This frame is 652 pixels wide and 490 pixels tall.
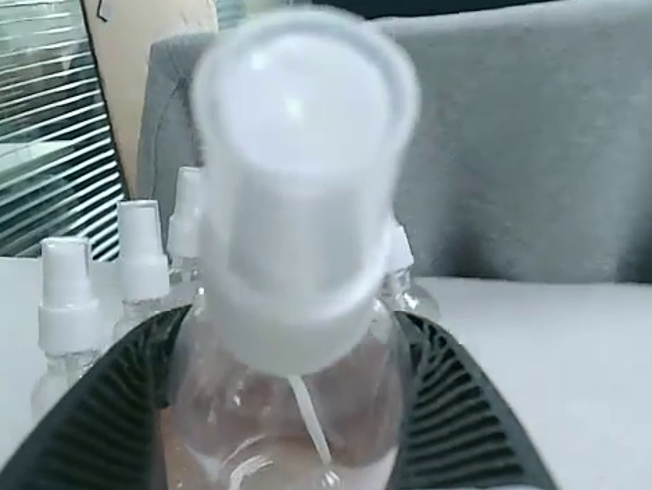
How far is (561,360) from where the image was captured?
0.41 metres

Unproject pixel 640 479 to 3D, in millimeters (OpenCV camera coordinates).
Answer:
(153, 114, 315)

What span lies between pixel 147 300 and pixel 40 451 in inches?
7.33

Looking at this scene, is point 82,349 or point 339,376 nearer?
point 339,376

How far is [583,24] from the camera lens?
40.3 centimetres

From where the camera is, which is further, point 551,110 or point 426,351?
point 551,110

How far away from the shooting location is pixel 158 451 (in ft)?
0.31

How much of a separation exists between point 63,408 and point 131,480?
0.055ft

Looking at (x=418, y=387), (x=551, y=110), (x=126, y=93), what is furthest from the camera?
(x=126, y=93)

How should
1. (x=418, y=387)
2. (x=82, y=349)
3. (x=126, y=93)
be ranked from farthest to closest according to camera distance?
(x=126, y=93), (x=82, y=349), (x=418, y=387)

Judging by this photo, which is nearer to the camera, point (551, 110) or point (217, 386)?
point (217, 386)

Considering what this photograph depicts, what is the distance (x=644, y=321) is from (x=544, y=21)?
0.699 feet

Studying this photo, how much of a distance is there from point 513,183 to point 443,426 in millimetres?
392

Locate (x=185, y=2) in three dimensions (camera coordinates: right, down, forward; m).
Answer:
(-0.265, -0.457, 1.161)

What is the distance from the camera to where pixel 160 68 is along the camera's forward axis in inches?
20.57

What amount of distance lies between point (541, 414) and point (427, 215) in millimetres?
186

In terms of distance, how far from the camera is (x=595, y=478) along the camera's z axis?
1.041ft

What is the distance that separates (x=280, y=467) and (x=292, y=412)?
0.01 m

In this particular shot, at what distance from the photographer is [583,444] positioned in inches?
13.33

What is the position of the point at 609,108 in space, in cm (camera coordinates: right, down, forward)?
(18.5, -8.9, 41.7)

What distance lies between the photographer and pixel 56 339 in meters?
0.23

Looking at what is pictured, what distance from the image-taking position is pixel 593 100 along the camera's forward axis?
1.370ft

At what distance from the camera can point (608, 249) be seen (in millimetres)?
468
